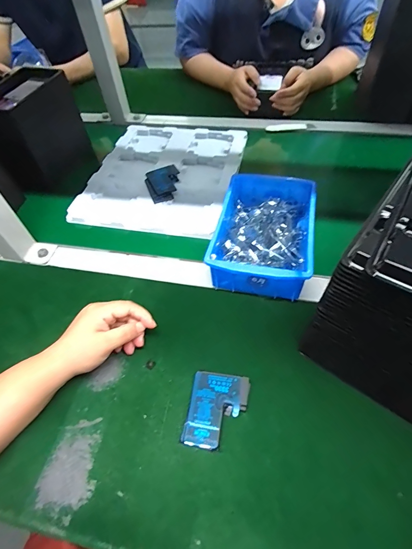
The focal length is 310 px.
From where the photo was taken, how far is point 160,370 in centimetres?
37.2

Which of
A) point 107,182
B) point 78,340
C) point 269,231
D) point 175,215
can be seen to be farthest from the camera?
point 107,182

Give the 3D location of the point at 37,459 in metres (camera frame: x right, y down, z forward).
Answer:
(-0.175, 0.193, 0.320)

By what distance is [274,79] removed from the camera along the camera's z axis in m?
0.76

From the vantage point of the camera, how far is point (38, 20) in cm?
99.7

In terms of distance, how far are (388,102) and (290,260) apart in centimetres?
50.3

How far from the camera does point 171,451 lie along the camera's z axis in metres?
0.32

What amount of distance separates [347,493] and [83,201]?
0.57 meters

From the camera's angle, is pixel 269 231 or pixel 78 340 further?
pixel 269 231

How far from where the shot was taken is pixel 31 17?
98.9 centimetres

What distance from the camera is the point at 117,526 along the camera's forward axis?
282mm

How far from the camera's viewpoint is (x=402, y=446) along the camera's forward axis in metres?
0.30

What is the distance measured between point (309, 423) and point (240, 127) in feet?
1.97

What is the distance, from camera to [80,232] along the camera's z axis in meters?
0.56

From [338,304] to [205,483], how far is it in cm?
21.5

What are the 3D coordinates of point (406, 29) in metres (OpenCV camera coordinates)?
(0.370, -0.452, 0.565)

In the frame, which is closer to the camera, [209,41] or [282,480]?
[282,480]

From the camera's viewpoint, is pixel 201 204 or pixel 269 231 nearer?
pixel 269 231

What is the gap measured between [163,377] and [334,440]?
0.20 metres

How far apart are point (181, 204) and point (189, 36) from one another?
1.906 feet

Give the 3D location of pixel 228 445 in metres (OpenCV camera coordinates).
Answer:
(0.023, 0.176, 0.315)

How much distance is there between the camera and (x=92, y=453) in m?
0.32

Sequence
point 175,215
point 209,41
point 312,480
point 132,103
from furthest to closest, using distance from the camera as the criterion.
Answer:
point 132,103 → point 209,41 → point 175,215 → point 312,480
